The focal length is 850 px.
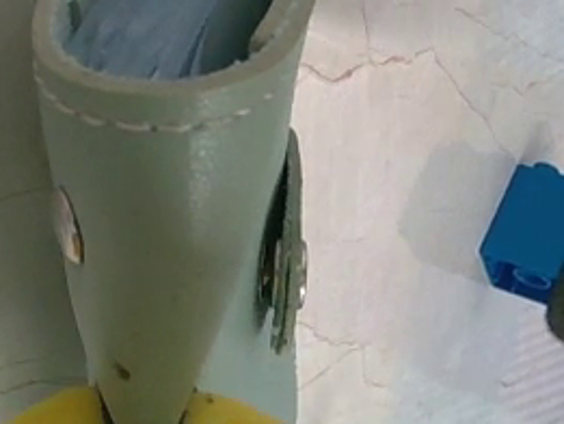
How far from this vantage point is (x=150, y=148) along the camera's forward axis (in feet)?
0.21

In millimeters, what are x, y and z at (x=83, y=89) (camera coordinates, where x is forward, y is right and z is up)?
(63, -15, 9)

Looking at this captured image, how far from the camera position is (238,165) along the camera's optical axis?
7.1 cm

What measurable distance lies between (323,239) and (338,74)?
1.64 inches

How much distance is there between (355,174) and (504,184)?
12.2cm

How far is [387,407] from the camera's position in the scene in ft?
0.94

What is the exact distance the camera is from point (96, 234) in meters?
0.07

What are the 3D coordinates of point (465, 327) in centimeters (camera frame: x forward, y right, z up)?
(33.3, 6.6, -4.1)

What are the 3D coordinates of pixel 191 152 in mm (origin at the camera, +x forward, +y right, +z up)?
(67, -7, 5)

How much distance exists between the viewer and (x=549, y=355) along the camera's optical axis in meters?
0.47

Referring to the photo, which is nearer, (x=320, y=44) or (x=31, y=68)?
(x=31, y=68)

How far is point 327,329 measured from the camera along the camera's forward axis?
0.23 m

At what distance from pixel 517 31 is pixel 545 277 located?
0.09m

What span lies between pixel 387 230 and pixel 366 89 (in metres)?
0.05

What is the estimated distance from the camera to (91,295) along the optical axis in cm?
7.5

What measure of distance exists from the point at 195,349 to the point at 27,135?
0.06 metres

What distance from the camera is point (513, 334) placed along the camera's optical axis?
394 millimetres

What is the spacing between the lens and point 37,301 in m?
0.13
